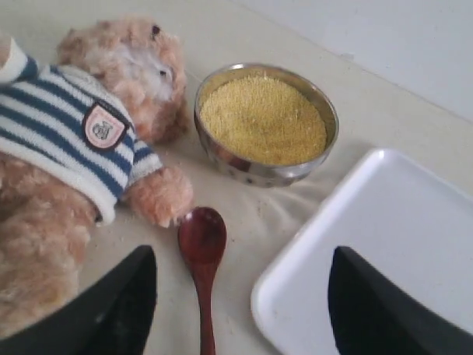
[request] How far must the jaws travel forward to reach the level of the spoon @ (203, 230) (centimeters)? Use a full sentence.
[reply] To be level with the spoon @ (203, 230), the gripper must still advance 18.9 cm.
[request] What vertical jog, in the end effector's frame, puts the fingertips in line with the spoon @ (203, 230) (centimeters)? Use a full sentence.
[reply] The up/down offset of the spoon @ (203, 230) from the tool axis, in the tool frame, is 9.0 cm down.
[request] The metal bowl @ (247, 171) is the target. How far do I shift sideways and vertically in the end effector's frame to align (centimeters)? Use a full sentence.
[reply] The sideways and vertical offset from the gripper's axis to the metal bowl @ (247, 171) is 0.3 cm to the right and 4.4 cm down.
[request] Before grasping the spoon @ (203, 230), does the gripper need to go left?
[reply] yes
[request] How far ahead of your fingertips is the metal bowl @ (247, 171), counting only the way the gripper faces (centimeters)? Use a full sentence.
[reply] Counting only the direction the gripper points, the metal bowl @ (247, 171) is ahead of the jaw tips by 20.6 cm.
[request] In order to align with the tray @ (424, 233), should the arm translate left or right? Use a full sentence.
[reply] Relative to my fingers, the tray @ (424, 233) is on my right.
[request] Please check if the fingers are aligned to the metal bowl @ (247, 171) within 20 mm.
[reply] no
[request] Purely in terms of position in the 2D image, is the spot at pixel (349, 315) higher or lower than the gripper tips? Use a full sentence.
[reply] The spot at pixel (349, 315) is lower in the 2D image.
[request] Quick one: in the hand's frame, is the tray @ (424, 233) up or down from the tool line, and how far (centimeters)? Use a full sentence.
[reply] The up/down move of the end effector in its own frame that lines it up with the tray @ (424, 233) is 12.1 cm down.
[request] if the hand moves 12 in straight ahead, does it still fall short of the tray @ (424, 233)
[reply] no
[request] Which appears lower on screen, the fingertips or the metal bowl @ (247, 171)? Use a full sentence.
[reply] The fingertips are lower in the camera image.
